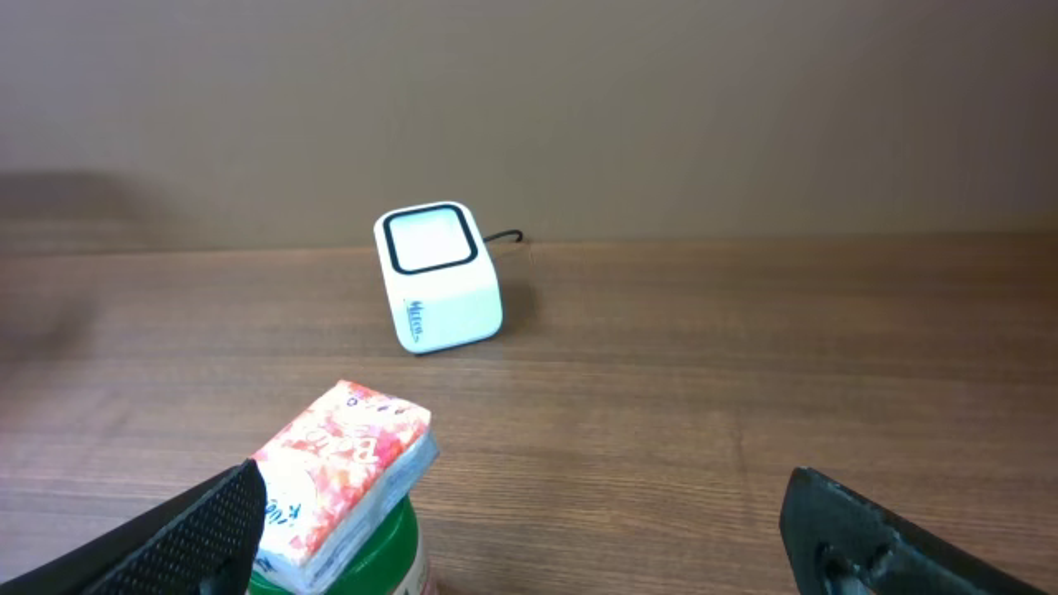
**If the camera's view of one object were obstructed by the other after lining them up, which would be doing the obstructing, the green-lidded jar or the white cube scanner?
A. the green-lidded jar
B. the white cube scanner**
A. the green-lidded jar

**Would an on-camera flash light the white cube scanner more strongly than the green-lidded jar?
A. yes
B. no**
B. no

